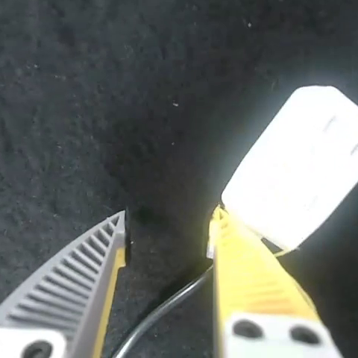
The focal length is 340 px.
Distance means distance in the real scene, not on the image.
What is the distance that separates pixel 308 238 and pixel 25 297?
0.104 metres

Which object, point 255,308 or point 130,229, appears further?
point 130,229

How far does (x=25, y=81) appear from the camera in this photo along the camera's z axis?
0.384ft

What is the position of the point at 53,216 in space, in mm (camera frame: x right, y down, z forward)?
(-48, 14, 127)

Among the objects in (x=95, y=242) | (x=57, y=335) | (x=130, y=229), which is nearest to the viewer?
(x=57, y=335)

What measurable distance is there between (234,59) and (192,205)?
0.055 m

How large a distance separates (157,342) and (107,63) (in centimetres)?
11.1

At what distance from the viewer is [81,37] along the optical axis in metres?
0.116

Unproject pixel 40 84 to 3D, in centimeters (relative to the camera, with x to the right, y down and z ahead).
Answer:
(-4.9, -3.3, 11.8)

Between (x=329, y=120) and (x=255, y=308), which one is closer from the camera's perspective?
(x=255, y=308)

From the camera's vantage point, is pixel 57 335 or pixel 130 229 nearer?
pixel 57 335

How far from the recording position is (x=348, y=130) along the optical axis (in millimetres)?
107

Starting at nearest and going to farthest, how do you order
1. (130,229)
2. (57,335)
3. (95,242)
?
1. (57,335)
2. (95,242)
3. (130,229)

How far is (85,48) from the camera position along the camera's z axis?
0.117 m

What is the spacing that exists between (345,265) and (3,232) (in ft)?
0.441

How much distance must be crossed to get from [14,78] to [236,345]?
0.354ft

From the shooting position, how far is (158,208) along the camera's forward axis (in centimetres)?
13.0

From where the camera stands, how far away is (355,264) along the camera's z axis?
141 millimetres

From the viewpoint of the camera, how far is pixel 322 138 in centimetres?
11.0

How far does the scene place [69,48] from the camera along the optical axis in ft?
0.381

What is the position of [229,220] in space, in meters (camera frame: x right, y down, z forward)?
(0.018, 0.015, 0.123)

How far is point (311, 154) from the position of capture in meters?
0.112
